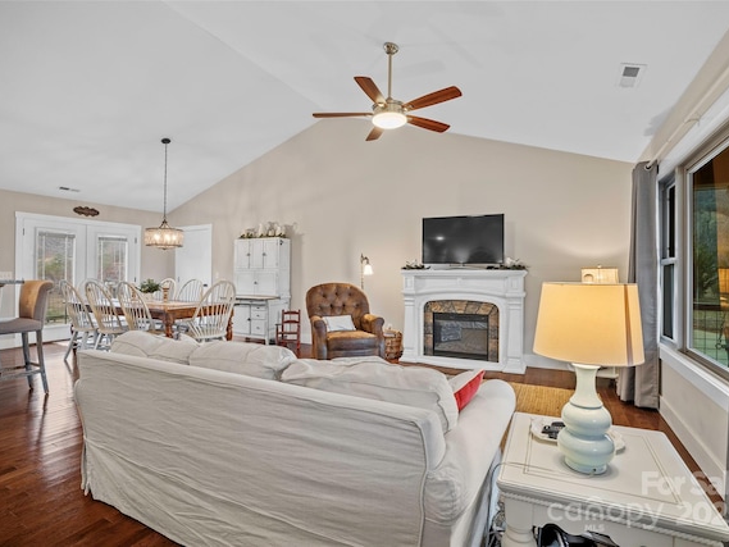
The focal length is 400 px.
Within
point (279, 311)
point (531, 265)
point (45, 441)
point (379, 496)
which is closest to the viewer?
point (379, 496)

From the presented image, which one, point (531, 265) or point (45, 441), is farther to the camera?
point (531, 265)

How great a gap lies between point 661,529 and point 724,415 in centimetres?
157

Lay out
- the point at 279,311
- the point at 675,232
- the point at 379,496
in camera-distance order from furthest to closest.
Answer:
1. the point at 279,311
2. the point at 675,232
3. the point at 379,496

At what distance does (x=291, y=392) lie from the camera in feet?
4.49

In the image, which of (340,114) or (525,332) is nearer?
(340,114)

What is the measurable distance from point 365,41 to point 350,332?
2921 millimetres

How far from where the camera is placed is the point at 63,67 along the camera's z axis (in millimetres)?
3903

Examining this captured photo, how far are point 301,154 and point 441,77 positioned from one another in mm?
3659

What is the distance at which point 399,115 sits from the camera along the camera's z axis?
310cm

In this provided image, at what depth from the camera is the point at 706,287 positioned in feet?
9.35

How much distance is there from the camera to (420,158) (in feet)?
18.7

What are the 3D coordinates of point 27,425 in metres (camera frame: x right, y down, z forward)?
(-2.50, 1.13, 2.99)

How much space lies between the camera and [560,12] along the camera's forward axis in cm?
214

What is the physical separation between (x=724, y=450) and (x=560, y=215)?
10.6 feet

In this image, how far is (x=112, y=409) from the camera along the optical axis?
188cm

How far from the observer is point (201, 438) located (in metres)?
1.57

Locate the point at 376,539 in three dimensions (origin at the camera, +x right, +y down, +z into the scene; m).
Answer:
(0.03, 0.81, 1.23)

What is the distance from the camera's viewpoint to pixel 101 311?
467cm

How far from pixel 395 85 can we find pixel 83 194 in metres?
5.63

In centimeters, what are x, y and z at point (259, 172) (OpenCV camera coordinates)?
(-182, -176, 701)

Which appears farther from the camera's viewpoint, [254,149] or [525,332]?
[254,149]

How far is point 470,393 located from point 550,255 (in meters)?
3.90
